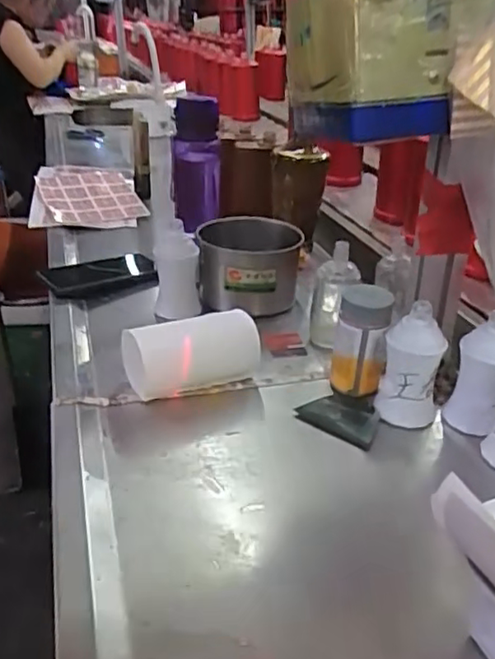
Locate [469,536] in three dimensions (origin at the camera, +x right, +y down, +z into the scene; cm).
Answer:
(12.4, 11.5, 33.8)

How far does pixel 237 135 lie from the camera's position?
3.570ft

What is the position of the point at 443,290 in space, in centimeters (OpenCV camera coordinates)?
(20.2, -4.0, 63.2)

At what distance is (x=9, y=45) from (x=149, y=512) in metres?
2.523

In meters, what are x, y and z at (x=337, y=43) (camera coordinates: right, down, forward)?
(0.077, -0.244, 0.530)

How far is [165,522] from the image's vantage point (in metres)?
0.474

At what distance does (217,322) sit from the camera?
0.673m

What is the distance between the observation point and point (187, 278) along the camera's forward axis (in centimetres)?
77.7

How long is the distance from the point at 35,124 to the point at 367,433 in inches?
79.59

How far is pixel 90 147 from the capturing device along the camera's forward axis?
6.160 ft

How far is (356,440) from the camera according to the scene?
57.3cm

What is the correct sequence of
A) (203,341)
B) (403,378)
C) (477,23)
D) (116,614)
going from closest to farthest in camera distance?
(116,614) → (477,23) → (403,378) → (203,341)

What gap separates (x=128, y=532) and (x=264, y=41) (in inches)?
92.64

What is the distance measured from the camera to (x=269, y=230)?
2.827 feet

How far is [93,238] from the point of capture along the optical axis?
3.554 feet

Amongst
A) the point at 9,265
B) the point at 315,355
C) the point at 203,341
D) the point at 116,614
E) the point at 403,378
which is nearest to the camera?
the point at 116,614

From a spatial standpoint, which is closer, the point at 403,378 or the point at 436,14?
the point at 436,14

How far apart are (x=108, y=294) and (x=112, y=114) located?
4.767ft

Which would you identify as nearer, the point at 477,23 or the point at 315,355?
the point at 477,23

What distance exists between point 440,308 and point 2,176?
7.375ft

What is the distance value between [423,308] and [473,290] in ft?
1.152

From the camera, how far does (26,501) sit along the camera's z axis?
128.3 cm
